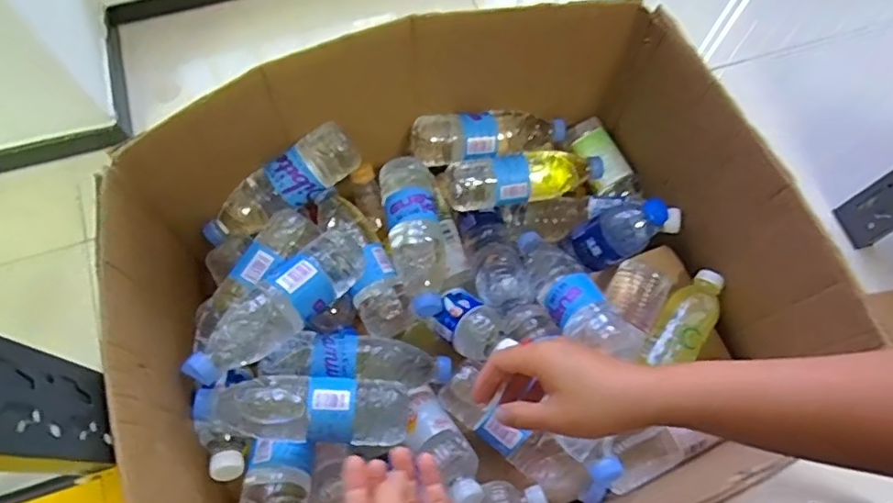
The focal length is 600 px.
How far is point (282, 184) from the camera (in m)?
0.694
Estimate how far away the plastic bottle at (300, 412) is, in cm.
61.4
